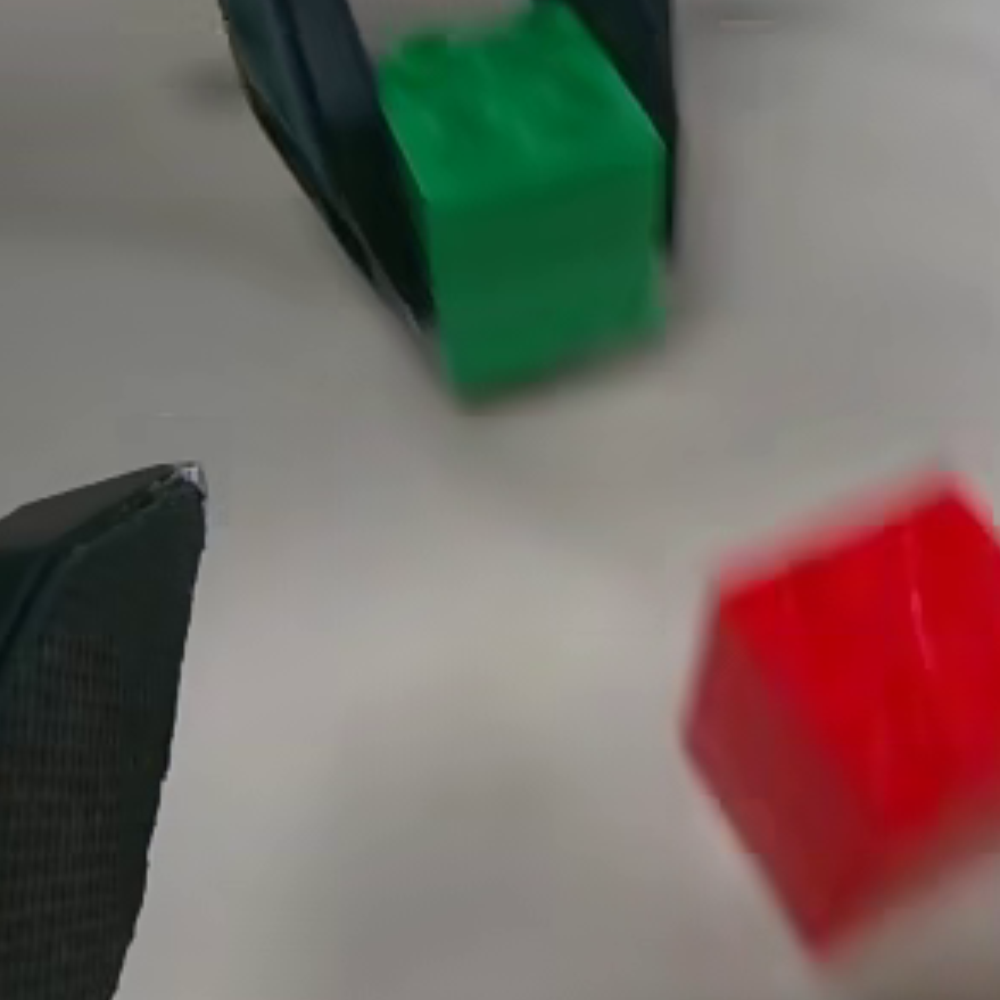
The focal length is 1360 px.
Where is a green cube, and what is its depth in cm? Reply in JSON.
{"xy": [537, 165], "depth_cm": 15.8}
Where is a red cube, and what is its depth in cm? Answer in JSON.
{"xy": [902, 694], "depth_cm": 12.1}
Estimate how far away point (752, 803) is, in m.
0.140
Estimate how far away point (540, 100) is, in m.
0.164
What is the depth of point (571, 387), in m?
0.192
